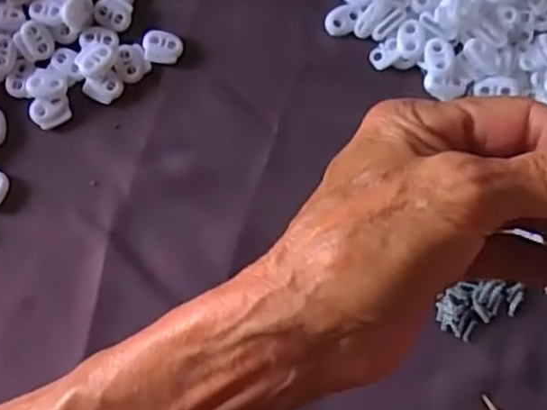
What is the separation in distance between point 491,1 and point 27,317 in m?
0.299

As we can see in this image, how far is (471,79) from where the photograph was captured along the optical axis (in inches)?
15.20

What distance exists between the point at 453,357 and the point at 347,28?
186mm

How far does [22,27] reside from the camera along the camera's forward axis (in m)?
0.365

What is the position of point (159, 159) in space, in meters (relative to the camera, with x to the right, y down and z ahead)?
(-0.062, -0.025, 0.375)

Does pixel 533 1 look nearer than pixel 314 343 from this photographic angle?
No

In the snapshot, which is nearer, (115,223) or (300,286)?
(300,286)

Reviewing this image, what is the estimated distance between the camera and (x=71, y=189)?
369 millimetres

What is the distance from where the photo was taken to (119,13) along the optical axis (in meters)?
0.378

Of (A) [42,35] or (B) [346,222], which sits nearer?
(B) [346,222]

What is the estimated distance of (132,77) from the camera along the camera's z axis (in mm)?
377

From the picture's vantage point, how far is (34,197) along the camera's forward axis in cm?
36.6

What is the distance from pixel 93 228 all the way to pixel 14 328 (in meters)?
0.067

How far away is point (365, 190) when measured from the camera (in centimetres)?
20.4

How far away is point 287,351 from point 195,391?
0.032 meters

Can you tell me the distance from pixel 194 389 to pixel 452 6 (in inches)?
10.27

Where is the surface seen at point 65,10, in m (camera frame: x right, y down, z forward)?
(-0.114, -0.107, 0.367)

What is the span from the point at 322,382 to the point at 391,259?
0.158 feet

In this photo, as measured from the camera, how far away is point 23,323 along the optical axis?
35.6cm

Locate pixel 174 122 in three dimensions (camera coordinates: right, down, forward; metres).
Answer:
(-0.055, -0.046, 0.380)

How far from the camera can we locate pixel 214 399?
214 millimetres
